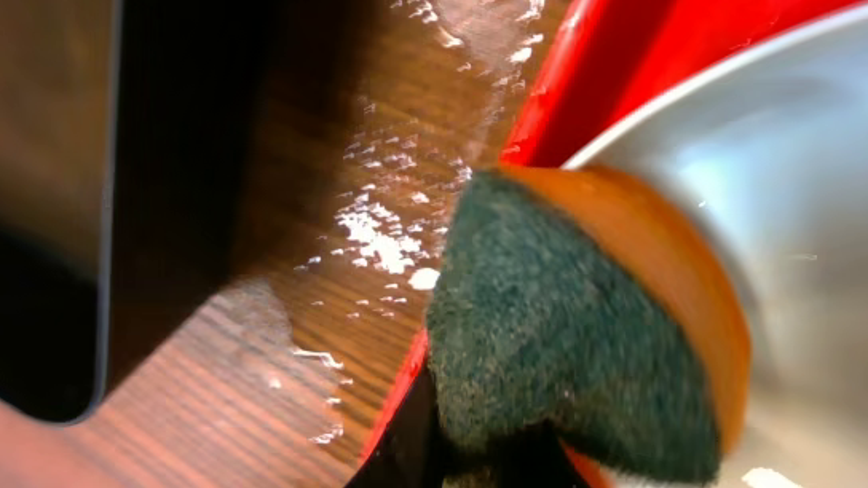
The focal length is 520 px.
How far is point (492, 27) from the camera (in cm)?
9.7
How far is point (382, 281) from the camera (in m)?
0.123
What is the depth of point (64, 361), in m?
0.123
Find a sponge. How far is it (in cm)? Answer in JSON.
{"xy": [587, 324], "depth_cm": 7.6}
